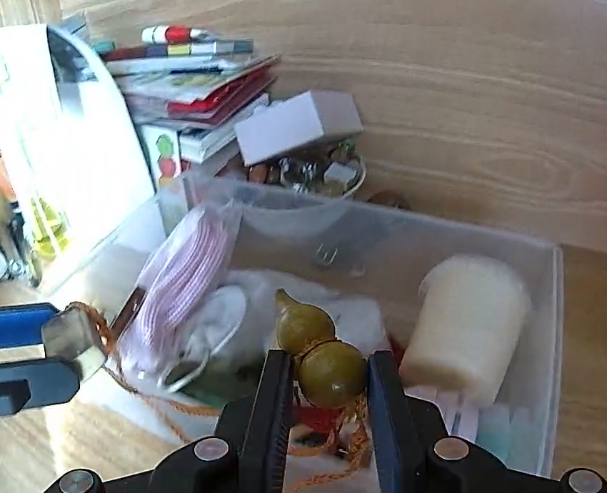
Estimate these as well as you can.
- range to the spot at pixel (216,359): 226 mm
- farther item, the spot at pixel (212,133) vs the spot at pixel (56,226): The spot at pixel (56,226)
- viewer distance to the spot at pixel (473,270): 219 mm
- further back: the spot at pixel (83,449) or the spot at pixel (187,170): The spot at pixel (187,170)
